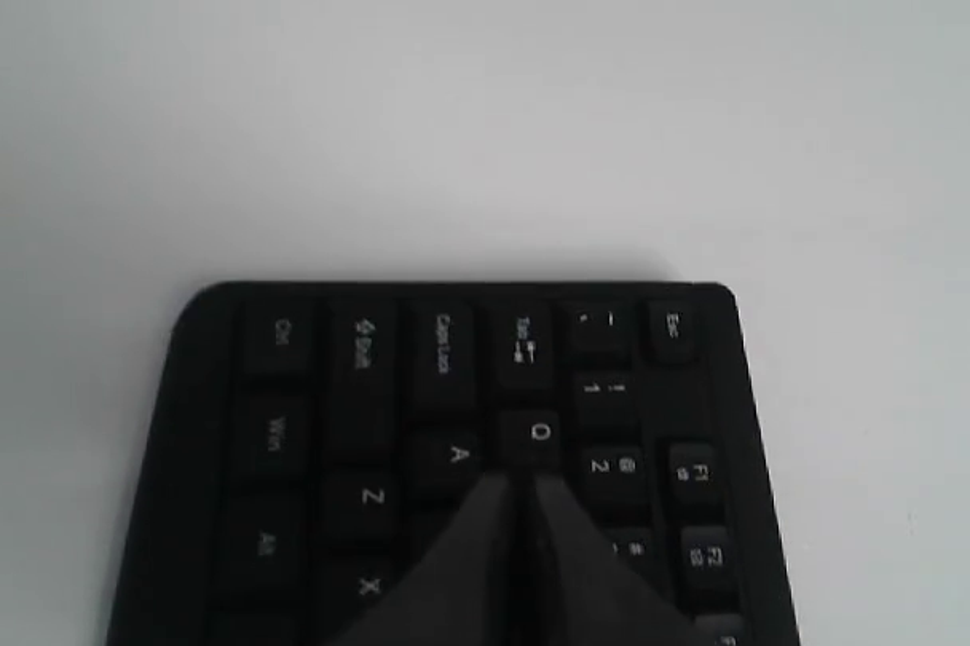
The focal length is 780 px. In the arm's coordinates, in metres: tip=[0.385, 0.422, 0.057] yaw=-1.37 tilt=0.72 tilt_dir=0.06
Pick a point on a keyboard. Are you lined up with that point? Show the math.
Keyboard: at (331, 415)
Going straight down, the gripper lands at: (473, 597)
Offset right in the image ~ -0.034 m
Offset up in the image ~ 0.038 m
Image right, in the arm's axes = (cos(yaw), sin(yaw)) = (cos(-1.37), sin(-1.37)) = (0.199, -0.980)
Image up, in the arm's axes = (-sin(yaw), cos(yaw)) = (0.980, 0.199)
Move = offset right * image right + offset up * image up = -0.034 * (0.199, -0.980) + 0.038 * (0.980, 0.199) = (0.030, 0.041) m
Target = tip + move = (0.385, 0.422) + (0.030, 0.041) = (0.415, 0.463) m
Distance to move = sqrt(0.030**2 + 0.041**2) = 0.051 m
Lined up (within 0.02 m)? 0.051 >= 0.02, so no
